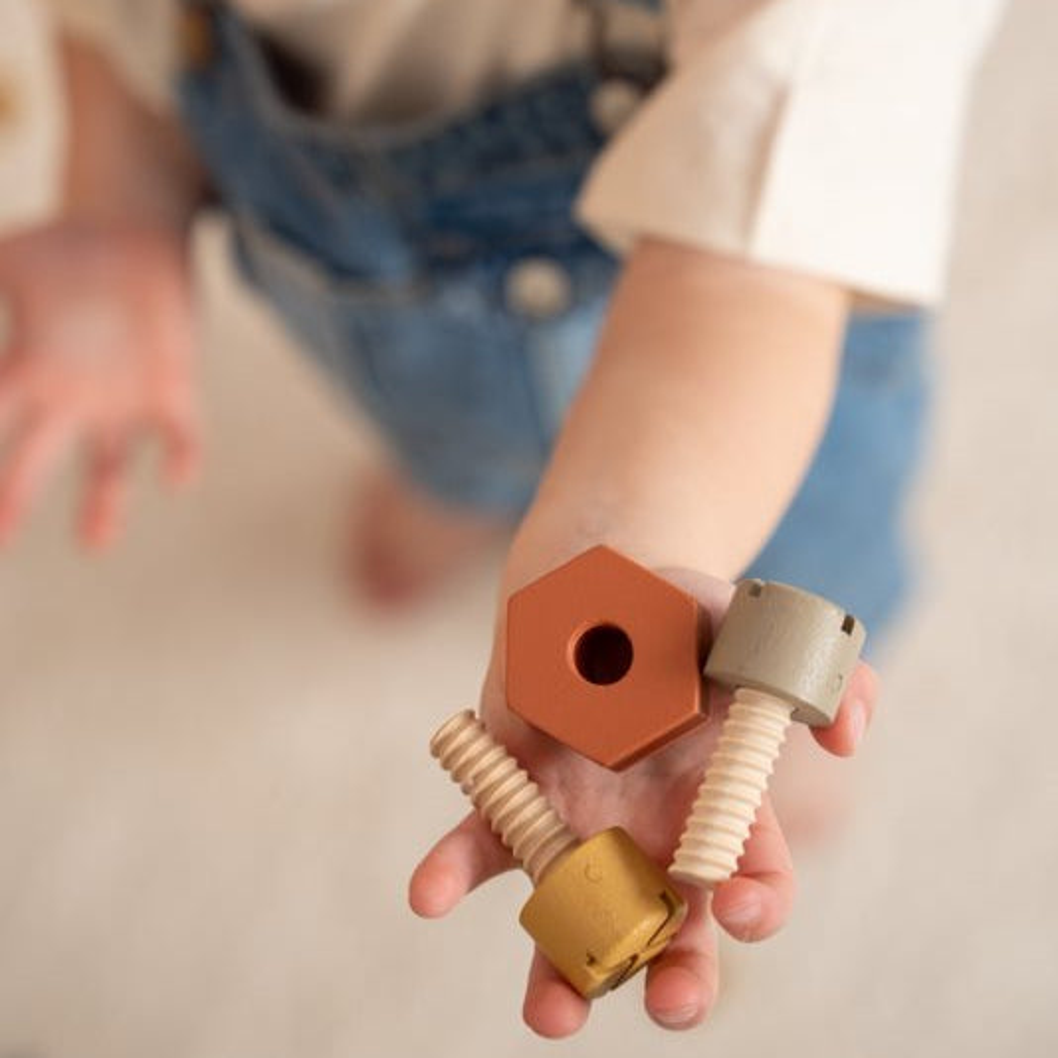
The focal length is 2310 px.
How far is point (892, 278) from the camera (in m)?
0.618
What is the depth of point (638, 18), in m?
0.705
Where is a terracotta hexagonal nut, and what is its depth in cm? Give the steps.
Position in the image: (605, 658)
Opposite edges: (545, 575), (668, 740)
Span in pixels = √((668 - 545)² + (740 - 575)²) = 206 px
Actual span ≈ 4.3 cm
Distance = focal length × actual span / span in pixels = 2310 × 4.3 / 206 = 48.2 cm
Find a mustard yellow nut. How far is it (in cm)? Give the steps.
Position in the image: (603, 912)
Opposite edges: (557, 969), (646, 856)
Span in pixels = √((646 - 557)² + (969 - 856)²) = 144 px
Actual span ≈ 2.8 cm
Distance = focal length × actual span / span in pixels = 2310 × 2.8 / 144 = 44.9 cm
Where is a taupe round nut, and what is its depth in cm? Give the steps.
Position in the image: (787, 648)
Opposite edges: (724, 619), (850, 676)
Span in pixels = √((850 - 724)² + (676 - 619)²) = 138 px
Actual span ≈ 2.8 cm
Distance = focal length × actual span / span in pixels = 2310 × 2.8 / 138 = 46.9 cm
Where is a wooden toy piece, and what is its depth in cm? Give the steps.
Position in the image: (769, 692)
Opposite edges: (694, 882), (805, 593)
Span in pixels = √((805 - 694)² + (882 - 593)²) = 310 px
Actual span ≈ 6.2 cm
Distance = focal length × actual span / span in pixels = 2310 × 6.2 / 310 = 46.2 cm
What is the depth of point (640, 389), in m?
0.573
